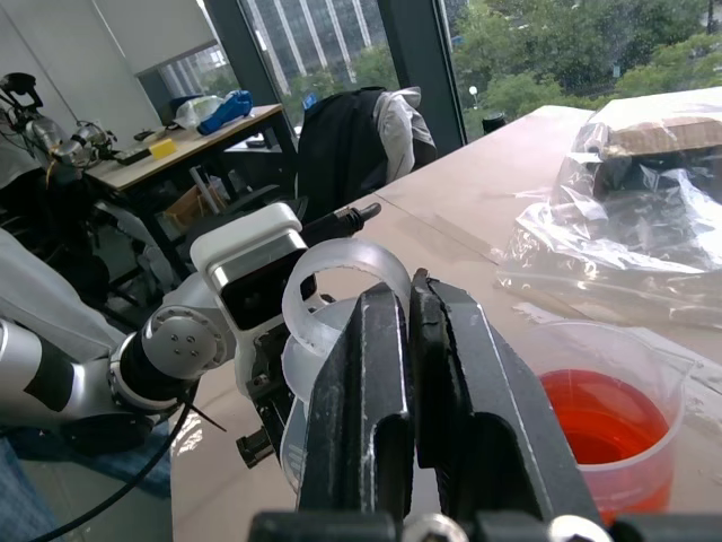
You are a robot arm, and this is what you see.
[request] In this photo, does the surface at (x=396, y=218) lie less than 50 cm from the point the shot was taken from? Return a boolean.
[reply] False
